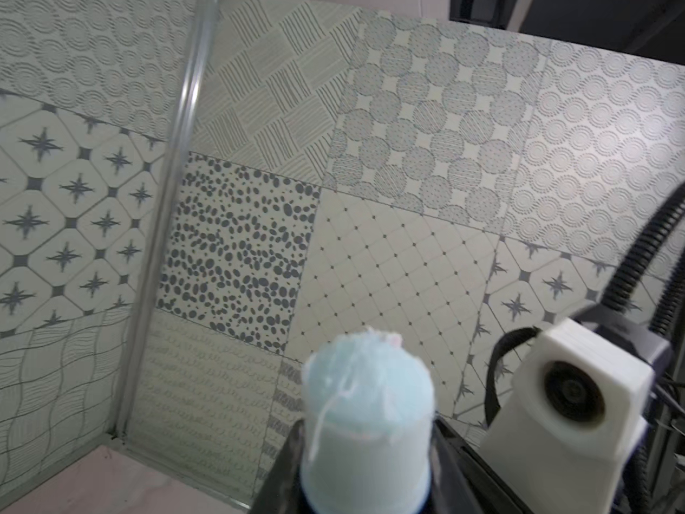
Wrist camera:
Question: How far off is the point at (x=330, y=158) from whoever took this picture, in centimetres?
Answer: Around 73 cm

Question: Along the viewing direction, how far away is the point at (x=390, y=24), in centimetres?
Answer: Around 68 cm

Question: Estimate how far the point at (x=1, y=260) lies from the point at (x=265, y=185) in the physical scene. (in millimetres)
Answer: Around 421 mm

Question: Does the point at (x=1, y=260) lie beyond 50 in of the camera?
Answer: No

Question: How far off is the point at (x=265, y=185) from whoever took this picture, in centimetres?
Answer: Around 77 cm

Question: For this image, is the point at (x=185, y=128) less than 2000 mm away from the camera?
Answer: Yes

